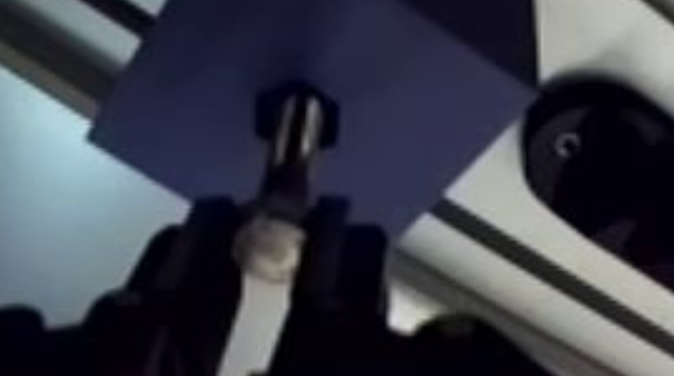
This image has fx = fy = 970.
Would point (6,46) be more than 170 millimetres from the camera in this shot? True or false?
true
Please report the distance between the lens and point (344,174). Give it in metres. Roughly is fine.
Somewhere near 0.21 metres.
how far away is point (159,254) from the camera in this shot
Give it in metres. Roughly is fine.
I'd estimate 0.17 metres.
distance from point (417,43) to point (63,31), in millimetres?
They're about 141 millimetres apart.
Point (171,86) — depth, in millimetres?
207 millimetres from the camera.
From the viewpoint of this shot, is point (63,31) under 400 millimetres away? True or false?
true
